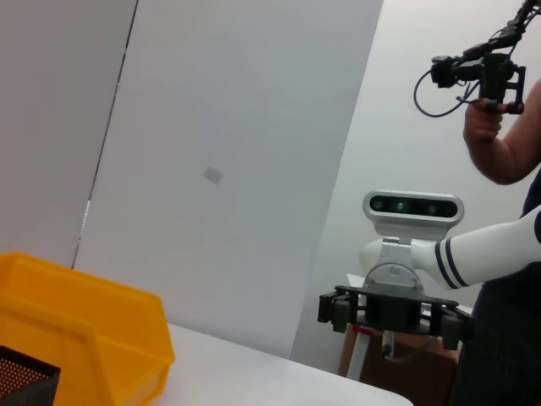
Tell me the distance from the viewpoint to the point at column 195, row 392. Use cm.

Roughly 62.2 centimetres from the viewpoint.

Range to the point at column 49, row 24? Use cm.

The point at column 49, row 24 sits about 63.8 centimetres away.

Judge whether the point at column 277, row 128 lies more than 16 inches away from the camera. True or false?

true

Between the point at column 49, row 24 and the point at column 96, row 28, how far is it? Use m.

The distance is about 0.107 metres.

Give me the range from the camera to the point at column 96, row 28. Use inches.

Close to 29.0 inches.

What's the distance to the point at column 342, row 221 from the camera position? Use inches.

Somewhere near 100.2 inches.

